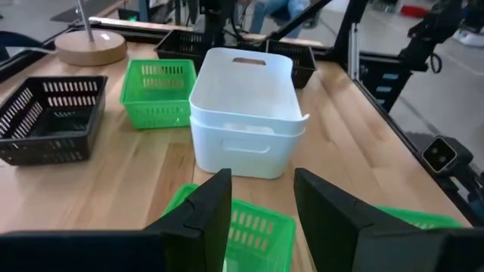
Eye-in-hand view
Out of the black basket at (x=53, y=109) and the bright green basket at (x=427, y=221), the one positioned farther from the gripper's fingertips is the black basket.
The horizontal direction the black basket at (x=53, y=109) must move in the image to reach the white basket at (x=254, y=153) is right.
The way the white basket at (x=254, y=153) must go, vertically in the frame, to land at the bright green basket at (x=427, y=221) is down.
